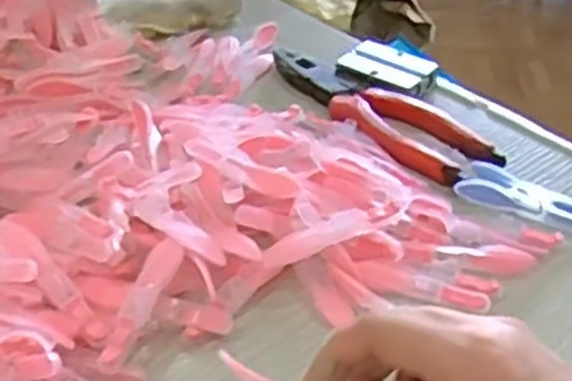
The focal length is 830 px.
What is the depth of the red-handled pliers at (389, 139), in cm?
55.2
